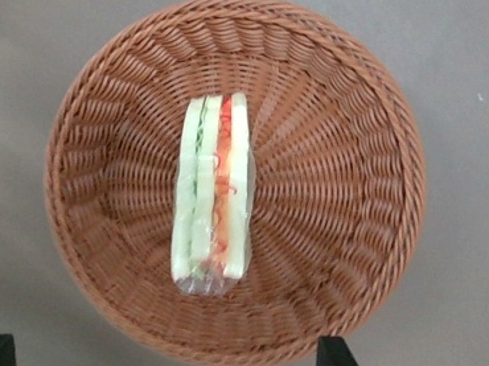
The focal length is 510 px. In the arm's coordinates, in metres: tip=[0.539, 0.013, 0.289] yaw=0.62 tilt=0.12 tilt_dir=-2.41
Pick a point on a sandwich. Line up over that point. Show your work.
Sandwich: pixel (214, 192)
Going straight down, the gripper lands at: (220, 206)
Error right in the picture ~ -0.004 m
Error up in the picture ~ 0.008 m
Picture right, in the arm's axes = (cos(yaw), sin(yaw)) = (cos(0.62), sin(0.62)) = (0.814, 0.581)
Picture up, in the arm's axes = (-sin(yaw), cos(yaw)) = (-0.581, 0.814)
Move = error right * picture right + error up * picture up = -0.004 * (0.814, 0.581) + 0.008 * (-0.581, 0.814) = (-0.008, 0.004) m
New position = tip + move = (0.539, 0.013) + (-0.008, 0.004) = (0.531, 0.017) m
Length of the move = sqrt((-0.008)**2 + 0.004**2) = 0.009 m
Lined up before the move (within 0.02 m)? 0.009 < 0.02, so yes
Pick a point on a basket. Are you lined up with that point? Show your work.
Basket: pixel (350, 186)
Going straight down, the gripper lands at: (220, 206)
Error right in the picture ~ 0.101 m
Error up in the picture ~ -0.003 m
Picture right, in the arm's axes = (cos(yaw), sin(yaw)) = (cos(0.62), sin(0.62)) = (0.814, 0.581)
Picture up, in the arm's axes = (-sin(yaw), cos(yaw)) = (-0.581, 0.814)
Move = error right * picture right + error up * picture up = 0.101 * (0.814, 0.581) + (-0.003) * (-0.581, 0.814) = (0.084, 0.056) m
New position = tip + move = (0.539, 0.013) + (0.084, 0.056) = (0.623, 0.069) m
Length of the move = sqrt(0.084**2 + 0.056**2) = 0.101 m
Lined up (within 0.02 m)? 0.101 >= 0.02, so no
